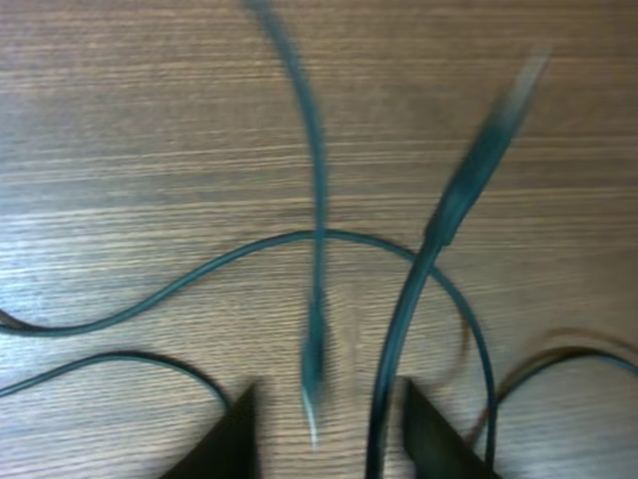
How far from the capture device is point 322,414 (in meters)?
0.210

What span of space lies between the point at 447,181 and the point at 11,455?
24.2cm

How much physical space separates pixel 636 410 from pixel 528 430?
6.5cm

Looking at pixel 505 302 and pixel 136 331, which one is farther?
pixel 505 302

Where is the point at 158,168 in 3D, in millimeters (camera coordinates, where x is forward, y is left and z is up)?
(211, 77, 34)

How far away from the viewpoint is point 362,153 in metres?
0.222

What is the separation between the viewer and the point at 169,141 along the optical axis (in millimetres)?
212

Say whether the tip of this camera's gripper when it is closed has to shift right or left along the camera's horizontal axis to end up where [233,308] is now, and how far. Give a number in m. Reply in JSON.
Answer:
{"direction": "left", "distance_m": 0.045}

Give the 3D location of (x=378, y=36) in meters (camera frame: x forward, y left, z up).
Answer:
(0.228, -0.032, 0.108)

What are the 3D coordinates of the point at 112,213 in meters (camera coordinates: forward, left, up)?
(0.207, 0.098, 0.012)

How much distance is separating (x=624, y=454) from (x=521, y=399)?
68 mm

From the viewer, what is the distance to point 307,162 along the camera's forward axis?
0.717 feet

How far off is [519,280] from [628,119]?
0.384ft

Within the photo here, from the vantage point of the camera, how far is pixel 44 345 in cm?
20.0

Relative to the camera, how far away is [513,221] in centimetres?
22.8

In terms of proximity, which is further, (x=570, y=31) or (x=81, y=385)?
(x=570, y=31)

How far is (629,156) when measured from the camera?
0.238 meters

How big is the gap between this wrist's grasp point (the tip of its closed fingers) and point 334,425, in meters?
0.129

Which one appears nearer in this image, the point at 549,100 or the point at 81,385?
the point at 81,385

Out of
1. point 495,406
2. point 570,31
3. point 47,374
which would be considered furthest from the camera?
point 570,31

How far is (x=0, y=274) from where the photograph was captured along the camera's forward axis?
20.0 centimetres

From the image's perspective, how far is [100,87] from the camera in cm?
21.1

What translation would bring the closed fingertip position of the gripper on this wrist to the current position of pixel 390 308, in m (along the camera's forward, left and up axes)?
(0.123, -0.033, 0.000)

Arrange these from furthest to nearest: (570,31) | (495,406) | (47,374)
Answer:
(570,31) → (495,406) → (47,374)

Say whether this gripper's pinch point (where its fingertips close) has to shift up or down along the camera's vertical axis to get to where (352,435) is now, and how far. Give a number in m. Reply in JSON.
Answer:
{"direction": "down", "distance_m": 0.062}

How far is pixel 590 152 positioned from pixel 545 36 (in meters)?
0.071

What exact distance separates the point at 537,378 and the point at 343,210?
0.136 m
